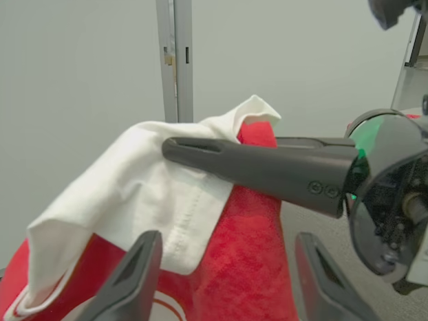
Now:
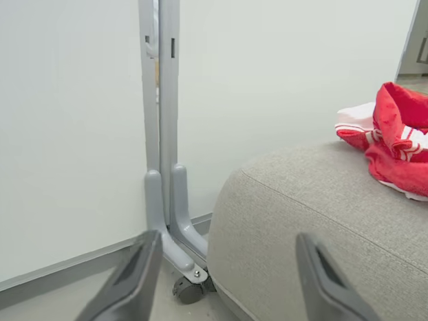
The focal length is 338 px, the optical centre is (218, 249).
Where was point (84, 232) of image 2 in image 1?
hidden
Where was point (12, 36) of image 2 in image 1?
[57, 55]
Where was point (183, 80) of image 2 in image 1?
[197, 81]
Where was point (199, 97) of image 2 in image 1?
[211, 95]
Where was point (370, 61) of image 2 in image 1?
[376, 51]
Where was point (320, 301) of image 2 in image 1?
on the gripper
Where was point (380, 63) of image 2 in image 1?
[387, 52]
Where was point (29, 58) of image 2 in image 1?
[71, 72]
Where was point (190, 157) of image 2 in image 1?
hidden
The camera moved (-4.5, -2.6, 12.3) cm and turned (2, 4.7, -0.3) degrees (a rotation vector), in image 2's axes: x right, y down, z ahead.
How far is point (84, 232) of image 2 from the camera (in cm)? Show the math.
Match in image 1: hidden, so can't triangulate
Estimated depth: about 74.5 cm
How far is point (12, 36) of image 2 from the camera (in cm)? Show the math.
Match in image 1: (57, 55)
Lens distortion: too large to triangulate
Estimated depth: about 50.7 cm
